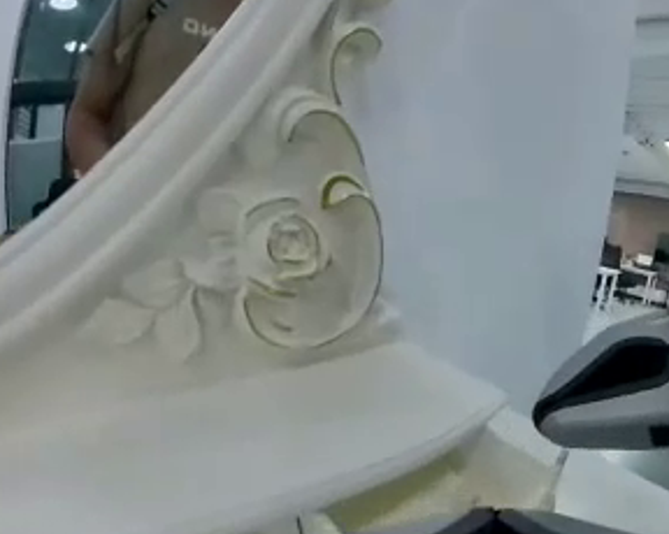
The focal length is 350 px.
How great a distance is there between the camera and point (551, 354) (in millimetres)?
561

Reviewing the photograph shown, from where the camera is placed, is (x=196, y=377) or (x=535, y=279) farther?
(x=535, y=279)

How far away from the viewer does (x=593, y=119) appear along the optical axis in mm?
491

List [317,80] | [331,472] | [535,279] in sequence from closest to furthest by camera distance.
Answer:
[331,472]
[317,80]
[535,279]

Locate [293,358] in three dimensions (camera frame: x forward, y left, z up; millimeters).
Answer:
(290, 34, -71)

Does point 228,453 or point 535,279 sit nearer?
point 228,453

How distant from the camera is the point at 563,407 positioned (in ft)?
0.508

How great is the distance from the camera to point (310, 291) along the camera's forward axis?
285 millimetres

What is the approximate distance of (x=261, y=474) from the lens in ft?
0.562

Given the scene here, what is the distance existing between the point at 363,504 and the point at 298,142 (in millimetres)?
243

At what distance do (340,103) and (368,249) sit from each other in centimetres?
11.5

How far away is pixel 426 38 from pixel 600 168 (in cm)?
45.3

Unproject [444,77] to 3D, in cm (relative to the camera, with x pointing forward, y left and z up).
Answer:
(34.0, -9.6, 19.7)

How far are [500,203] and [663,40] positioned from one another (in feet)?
9.361

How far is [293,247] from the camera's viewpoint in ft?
0.851

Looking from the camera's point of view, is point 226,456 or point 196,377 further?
point 196,377

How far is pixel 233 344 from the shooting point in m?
0.269

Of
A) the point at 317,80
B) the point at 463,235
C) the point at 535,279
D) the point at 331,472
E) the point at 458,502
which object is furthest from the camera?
the point at 535,279

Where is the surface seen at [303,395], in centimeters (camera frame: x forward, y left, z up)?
(25.3, 2.6, -9.0)

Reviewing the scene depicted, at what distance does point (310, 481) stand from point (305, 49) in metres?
0.267

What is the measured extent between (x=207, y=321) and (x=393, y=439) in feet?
0.495

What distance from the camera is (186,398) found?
0.255 meters

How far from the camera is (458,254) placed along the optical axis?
398 mm
